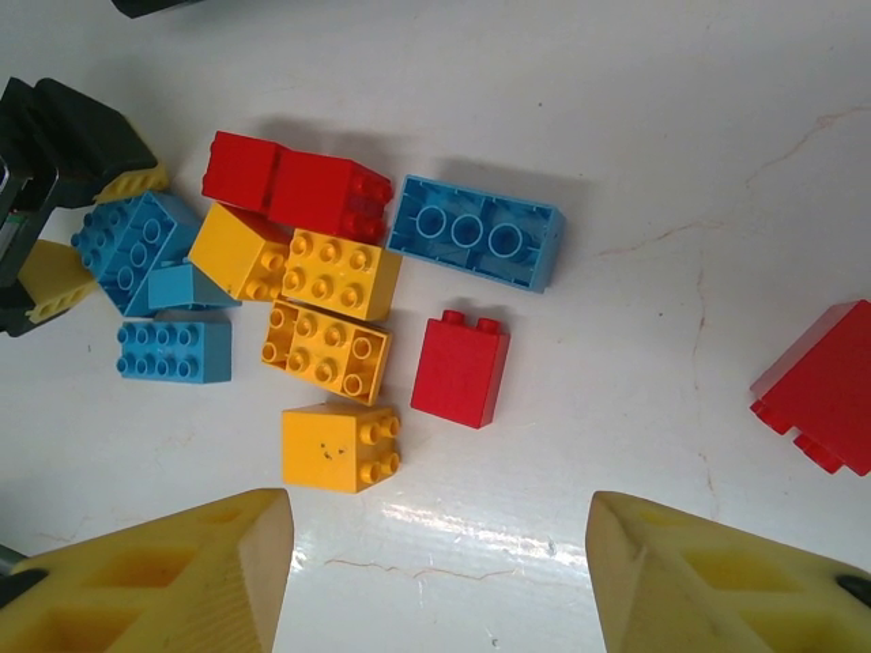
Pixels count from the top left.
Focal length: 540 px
If a robot that mixes up left and right were told to grab the one on the left in this view, which of the long blue brick at [504, 238] or the yellow-orange lego at [240, 250] would it grab?
the long blue brick
Sorting the yellow lego at [340, 448] and the yellow-orange lego at [240, 250] by pixel row counted from the top, smallest first, which ends up first in the list: the yellow-orange lego at [240, 250] or the yellow lego at [340, 448]?
the yellow-orange lego
Which of the long blue brick at [504, 238] or the yellow-orange lego at [240, 250] would come nearer the other if slid leftward in the camera's view?
the long blue brick
